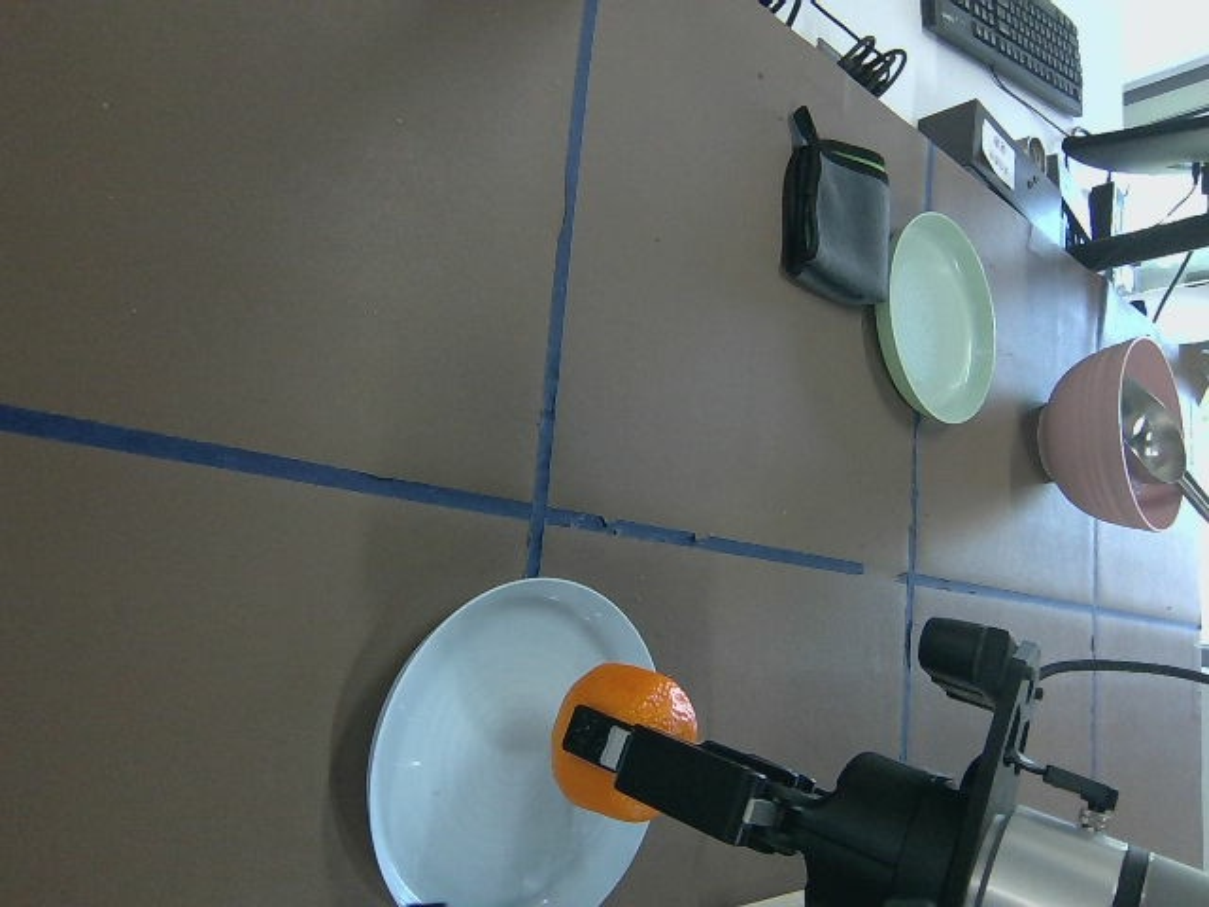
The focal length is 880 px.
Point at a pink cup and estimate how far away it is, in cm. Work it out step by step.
Location: (1081, 443)
Opposite edges: (1109, 348), (1109, 520)
Size in the image = 520 - 348 = 172 px
Actual size ≈ 17.4 cm
Distance from the camera = focal length · actual size / size in the image = 880 · 17.4 / 172 = 89.0 cm
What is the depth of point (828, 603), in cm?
66.8
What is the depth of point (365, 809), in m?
0.416
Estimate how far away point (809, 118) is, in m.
0.676
